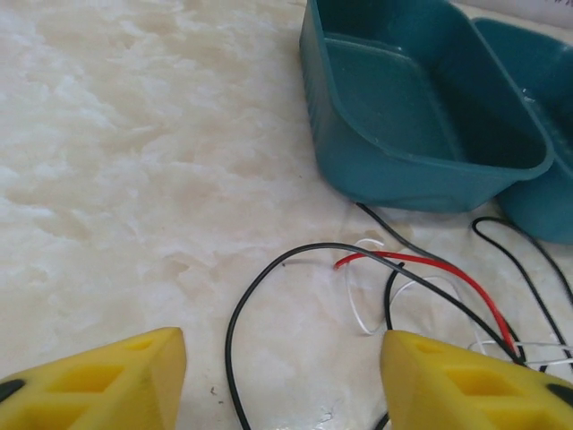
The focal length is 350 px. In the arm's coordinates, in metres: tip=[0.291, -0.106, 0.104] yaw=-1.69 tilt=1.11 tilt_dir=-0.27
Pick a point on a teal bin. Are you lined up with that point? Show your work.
Teal bin: at (423, 125)
Where the gripper would land if lowered straight down: (225, 401)
Error right in the picture ≈ 0.157 m
Error up in the picture ≈ 0.234 m
Picture right, in the arm's axes = (cos(yaw), sin(yaw)) = (cos(-1.69), sin(-1.69)) = (-0.119, -0.993)
Picture up, in the arm's axes = (-sin(yaw), cos(yaw)) = (0.993, -0.119)
Move = error right * picture right + error up * picture up = 0.157 * (-0.119, -0.993) + 0.234 * (0.993, -0.119) = (0.214, -0.184) m
Target = tip + move = (0.291, -0.106) + (0.214, -0.184) = (0.505, -0.290) m
Length of the move = sqrt(0.214^2 + (-0.184)^2) = 0.282 m
Lined up (within 0.02 m)? 0.282 >= 0.02, so no
